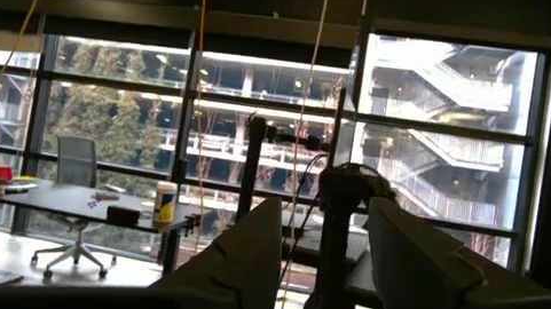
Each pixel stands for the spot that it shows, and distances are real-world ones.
distance from pixel x=38, y=240 to pixel x=434, y=198 is roughly 12.0 feet
By my estimate, pixel x=408, y=73 is 10.6 feet from the camera.
The distance between the camera and pixel x=190, y=113 comes out to 11.4 feet.
The image puts pixel x=38, y=240 at a depth of 11.5 feet.
